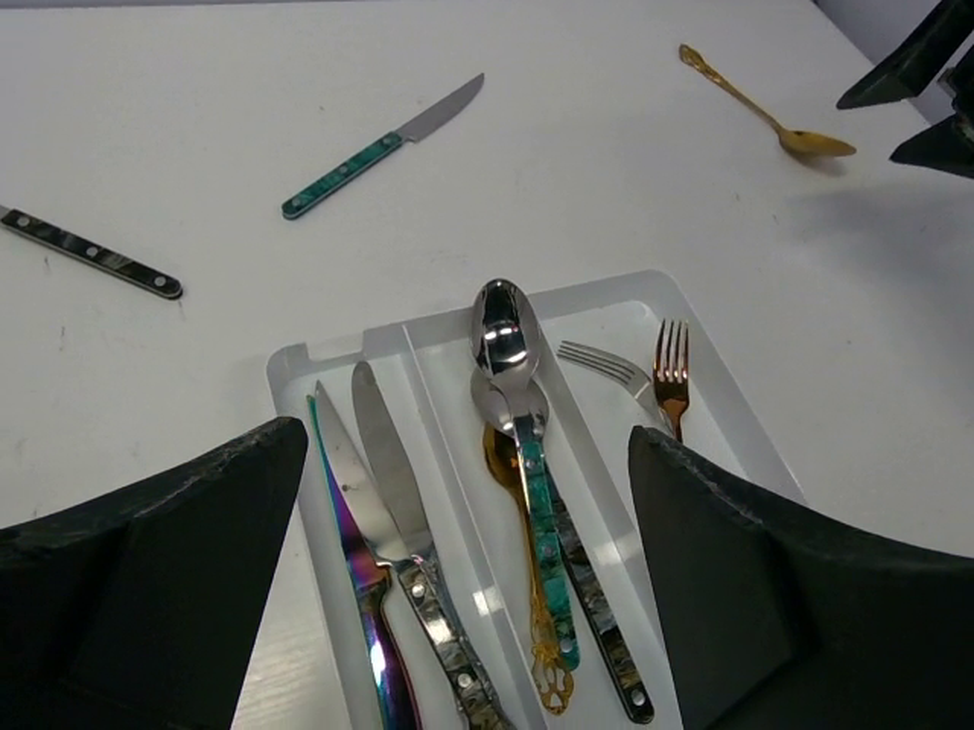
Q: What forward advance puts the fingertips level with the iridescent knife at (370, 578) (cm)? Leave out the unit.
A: 2.6
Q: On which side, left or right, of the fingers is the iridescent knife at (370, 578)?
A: left
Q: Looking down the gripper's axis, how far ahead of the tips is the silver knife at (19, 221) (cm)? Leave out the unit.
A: 21.4
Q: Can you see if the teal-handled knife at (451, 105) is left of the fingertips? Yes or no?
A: yes
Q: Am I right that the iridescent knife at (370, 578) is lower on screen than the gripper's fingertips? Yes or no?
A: yes
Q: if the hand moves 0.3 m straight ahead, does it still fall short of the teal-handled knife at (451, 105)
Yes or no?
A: yes
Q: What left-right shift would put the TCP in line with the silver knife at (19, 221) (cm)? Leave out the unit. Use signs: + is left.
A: 28.0
